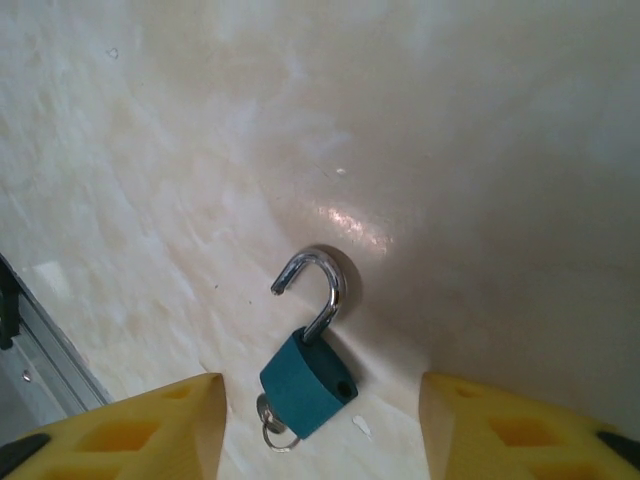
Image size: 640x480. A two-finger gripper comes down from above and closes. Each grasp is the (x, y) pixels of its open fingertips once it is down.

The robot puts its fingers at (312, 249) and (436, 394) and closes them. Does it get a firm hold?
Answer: No

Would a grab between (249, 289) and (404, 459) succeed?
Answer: Yes

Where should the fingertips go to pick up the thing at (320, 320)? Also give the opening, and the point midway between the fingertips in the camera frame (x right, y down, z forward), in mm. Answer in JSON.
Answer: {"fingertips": [[273, 302], [382, 431]], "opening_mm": 47, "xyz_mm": [1, 34, 112]}

